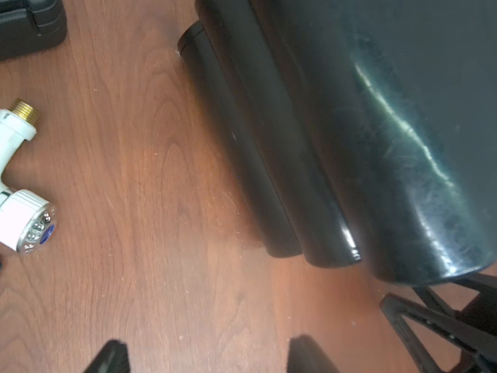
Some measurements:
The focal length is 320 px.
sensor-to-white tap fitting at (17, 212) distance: 21.6 centimeters.
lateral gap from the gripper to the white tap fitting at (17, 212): Left by 13.2 centimeters.
